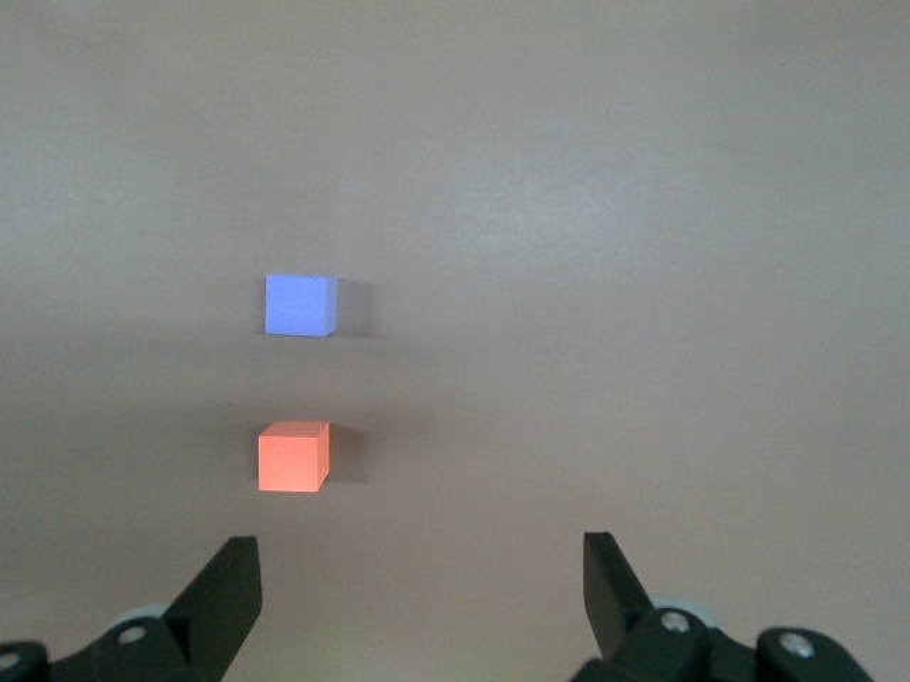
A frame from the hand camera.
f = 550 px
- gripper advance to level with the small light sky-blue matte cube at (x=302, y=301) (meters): 0.40
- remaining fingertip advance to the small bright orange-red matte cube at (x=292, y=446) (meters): 0.41
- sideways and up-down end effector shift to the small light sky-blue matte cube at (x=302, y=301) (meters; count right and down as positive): -0.14, -0.06
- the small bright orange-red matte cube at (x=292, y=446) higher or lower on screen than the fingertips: higher
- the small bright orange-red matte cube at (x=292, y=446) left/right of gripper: left
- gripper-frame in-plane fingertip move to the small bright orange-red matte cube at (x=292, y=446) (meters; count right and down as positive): -0.16, 0.10
